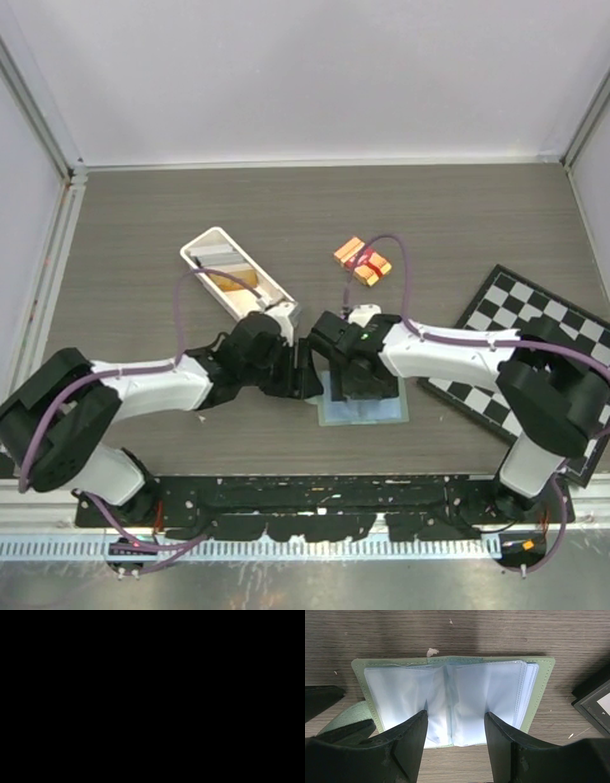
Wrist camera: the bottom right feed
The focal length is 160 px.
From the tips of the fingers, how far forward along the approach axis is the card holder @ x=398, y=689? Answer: That'd be 0.6 centimeters.
